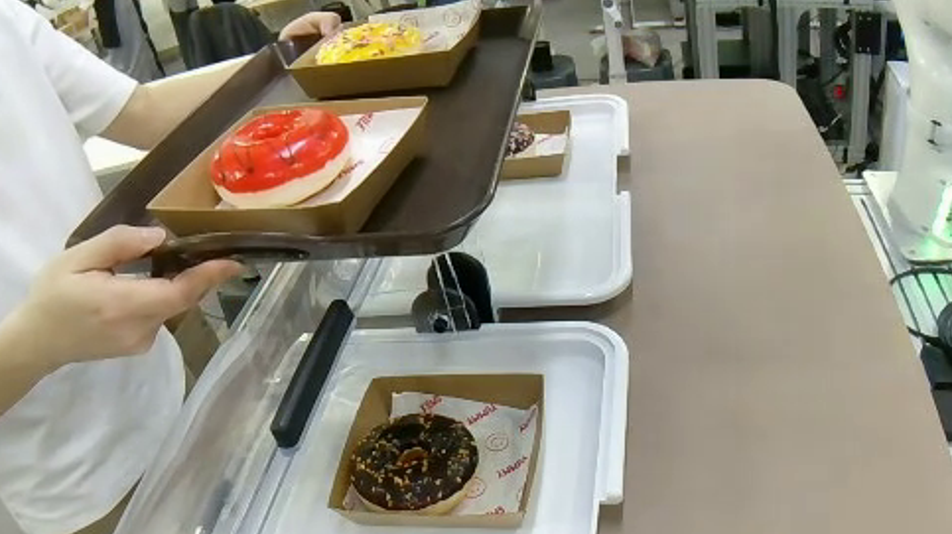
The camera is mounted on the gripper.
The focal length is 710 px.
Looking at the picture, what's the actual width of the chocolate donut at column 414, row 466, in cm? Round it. ~9 centimeters
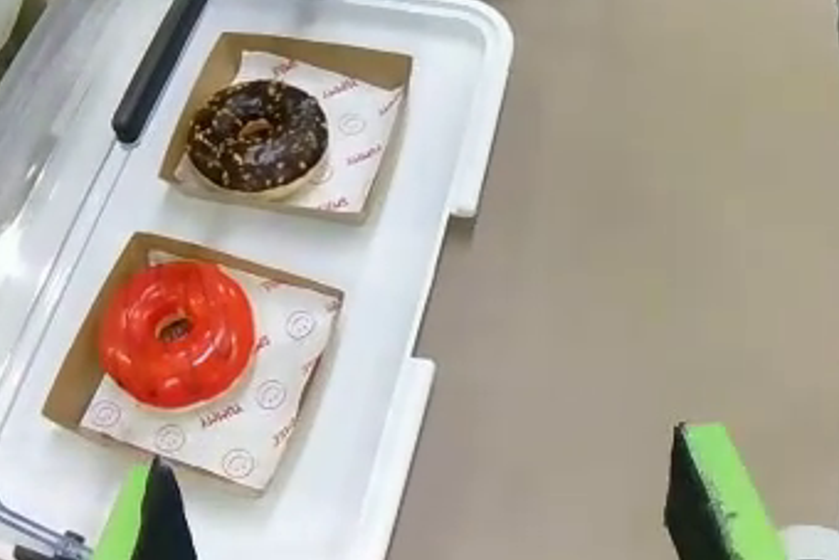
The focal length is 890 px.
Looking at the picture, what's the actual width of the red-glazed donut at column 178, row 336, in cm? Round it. ~9 centimeters
